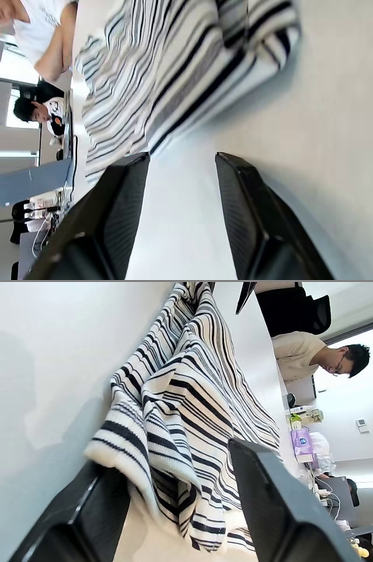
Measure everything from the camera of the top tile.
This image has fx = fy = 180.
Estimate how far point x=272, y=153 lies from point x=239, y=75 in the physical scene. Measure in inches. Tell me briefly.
Point x=239, y=75 and point x=272, y=153 are 1.5 in apart.

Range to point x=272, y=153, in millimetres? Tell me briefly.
The range from the camera to point x=272, y=153 is 82 mm.

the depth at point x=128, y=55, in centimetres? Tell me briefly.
From the viewpoint of this photo, point x=128, y=55 is 21.6 cm away.

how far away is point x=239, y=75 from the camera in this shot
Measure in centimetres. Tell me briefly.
Along the camera's viewing axis, point x=239, y=75 is 8.1 cm out.

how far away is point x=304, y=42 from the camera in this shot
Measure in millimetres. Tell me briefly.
From the lens, point x=304, y=42 is about 75 mm away.

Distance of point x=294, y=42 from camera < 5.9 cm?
no

